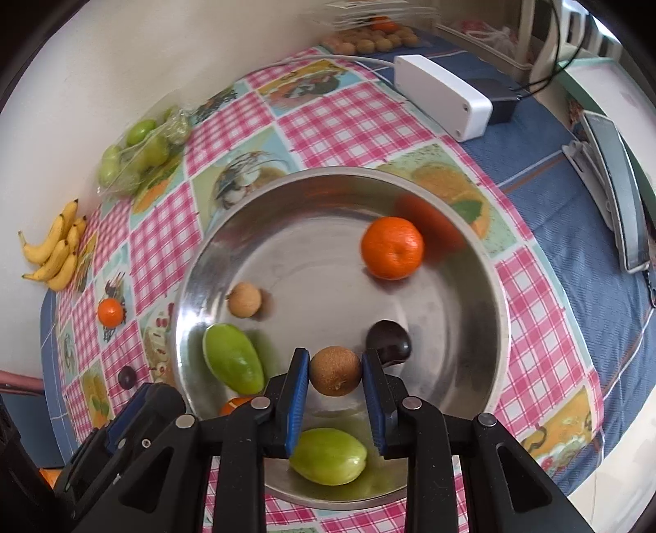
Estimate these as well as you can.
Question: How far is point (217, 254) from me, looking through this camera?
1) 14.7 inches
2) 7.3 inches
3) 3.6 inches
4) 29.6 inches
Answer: 2

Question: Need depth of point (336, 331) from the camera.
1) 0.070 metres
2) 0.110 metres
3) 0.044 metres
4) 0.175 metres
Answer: 4

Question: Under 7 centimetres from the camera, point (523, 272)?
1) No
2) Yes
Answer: 1

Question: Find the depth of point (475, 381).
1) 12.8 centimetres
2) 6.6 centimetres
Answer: 1

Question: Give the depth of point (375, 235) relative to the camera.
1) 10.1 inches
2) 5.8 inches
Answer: 2

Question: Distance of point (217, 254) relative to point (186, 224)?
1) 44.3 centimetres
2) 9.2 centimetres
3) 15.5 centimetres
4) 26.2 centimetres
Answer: 2

